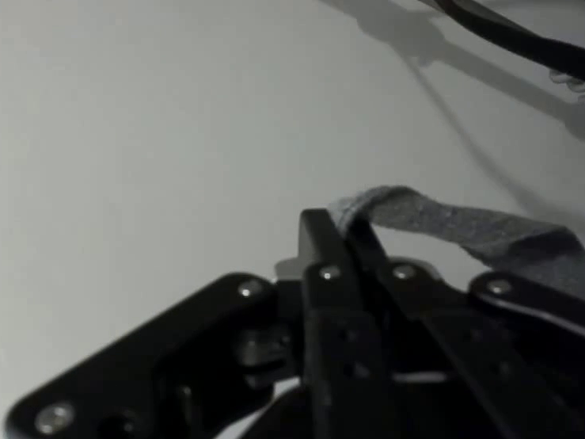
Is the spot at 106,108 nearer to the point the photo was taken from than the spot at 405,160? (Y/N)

Y

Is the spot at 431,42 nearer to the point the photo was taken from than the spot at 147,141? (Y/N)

N

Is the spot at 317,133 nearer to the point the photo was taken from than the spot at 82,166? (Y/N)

N

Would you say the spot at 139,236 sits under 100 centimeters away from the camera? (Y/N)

Y

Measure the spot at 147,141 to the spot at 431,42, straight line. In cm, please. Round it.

~44 centimeters

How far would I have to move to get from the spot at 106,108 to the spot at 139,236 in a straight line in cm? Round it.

~17 centimeters

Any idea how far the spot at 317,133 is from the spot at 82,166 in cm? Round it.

~32 centimeters

